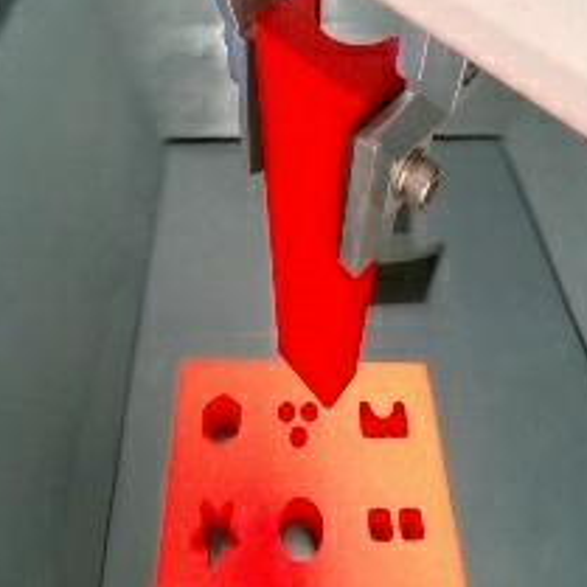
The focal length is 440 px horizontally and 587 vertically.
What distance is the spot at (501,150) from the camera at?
65.2 centimetres from the camera.
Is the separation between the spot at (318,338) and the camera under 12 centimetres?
nope
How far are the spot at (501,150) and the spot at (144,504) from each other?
Close to 59.4 centimetres.
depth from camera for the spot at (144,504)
39.2 centimetres, roughly.
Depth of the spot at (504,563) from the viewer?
Around 38.5 centimetres.
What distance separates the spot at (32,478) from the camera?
About 33.8 centimetres from the camera.
